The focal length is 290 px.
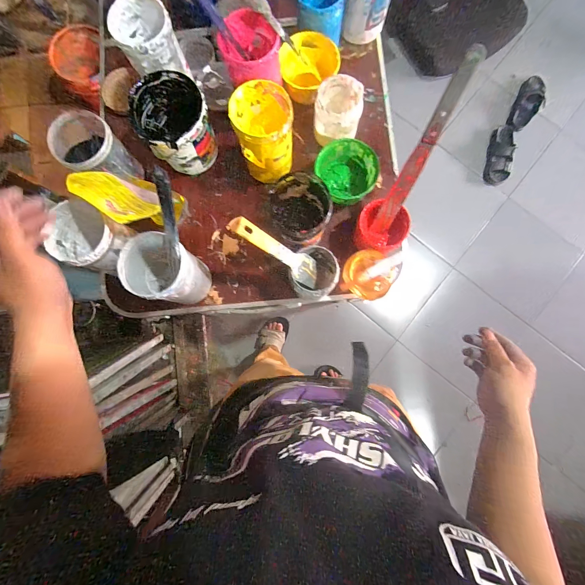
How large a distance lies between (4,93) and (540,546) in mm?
1984

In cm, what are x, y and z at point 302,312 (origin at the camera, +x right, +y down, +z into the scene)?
(4.5, 8.6, 124.4)

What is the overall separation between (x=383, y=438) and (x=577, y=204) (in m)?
1.540

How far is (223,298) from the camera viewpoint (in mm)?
565

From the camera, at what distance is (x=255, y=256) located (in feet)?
1.862

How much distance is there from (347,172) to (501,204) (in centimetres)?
106.0

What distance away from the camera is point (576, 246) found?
45.81 inches

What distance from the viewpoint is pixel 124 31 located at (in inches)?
19.67

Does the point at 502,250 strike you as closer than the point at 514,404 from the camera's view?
No

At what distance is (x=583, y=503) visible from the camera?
3.308 ft

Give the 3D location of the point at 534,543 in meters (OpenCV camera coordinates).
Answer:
(0.261, 0.270, 0.312)

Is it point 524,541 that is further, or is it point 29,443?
point 524,541

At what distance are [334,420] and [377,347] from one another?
1.023 meters

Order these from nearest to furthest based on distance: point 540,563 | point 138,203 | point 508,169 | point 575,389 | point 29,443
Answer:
point 29,443, point 540,563, point 138,203, point 575,389, point 508,169

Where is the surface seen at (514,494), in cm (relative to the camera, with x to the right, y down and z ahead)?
(25.7, 23.4, 33.6)

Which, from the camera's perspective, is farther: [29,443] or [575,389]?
[575,389]

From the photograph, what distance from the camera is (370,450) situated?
0.823 feet

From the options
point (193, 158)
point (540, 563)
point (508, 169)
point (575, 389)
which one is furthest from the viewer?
point (508, 169)

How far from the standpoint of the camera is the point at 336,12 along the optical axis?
0.538 m

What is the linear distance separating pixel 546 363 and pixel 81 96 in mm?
1997

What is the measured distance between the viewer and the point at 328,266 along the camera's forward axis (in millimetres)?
534

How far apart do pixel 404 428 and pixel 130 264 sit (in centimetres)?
44.8

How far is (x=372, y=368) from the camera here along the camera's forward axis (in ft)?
4.068
